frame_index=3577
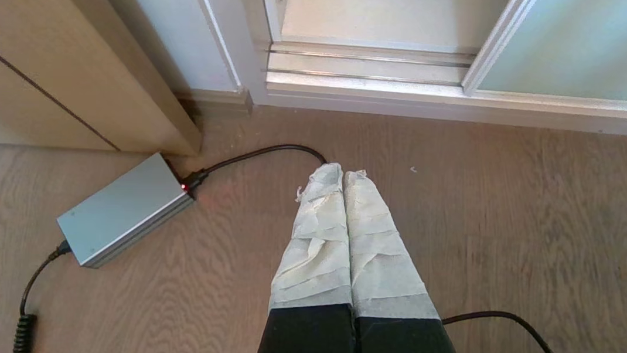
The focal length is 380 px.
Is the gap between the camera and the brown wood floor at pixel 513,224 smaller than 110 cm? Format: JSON {"estimate": true}
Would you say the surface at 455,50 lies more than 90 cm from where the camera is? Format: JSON {"estimate": false}
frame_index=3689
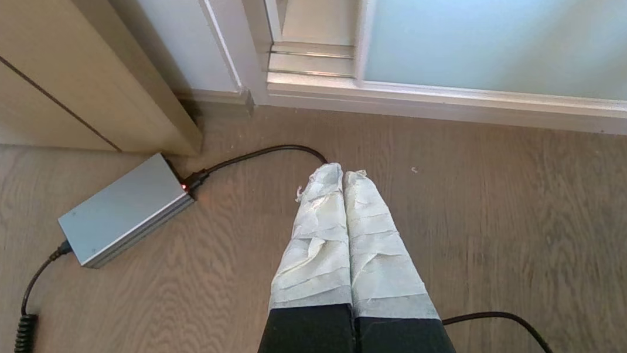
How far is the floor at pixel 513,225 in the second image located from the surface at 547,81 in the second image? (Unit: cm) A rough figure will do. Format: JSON {"estimate_cm": 25}
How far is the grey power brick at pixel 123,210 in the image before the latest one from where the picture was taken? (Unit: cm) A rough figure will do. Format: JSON {"estimate_cm": 65}
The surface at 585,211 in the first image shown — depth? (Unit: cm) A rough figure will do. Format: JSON {"estimate_cm": 70}
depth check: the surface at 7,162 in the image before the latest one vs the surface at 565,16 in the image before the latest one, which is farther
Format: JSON {"estimate": "surface at 7,162 in the image before the latest one"}
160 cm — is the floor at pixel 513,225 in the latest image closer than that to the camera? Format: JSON {"estimate": true}
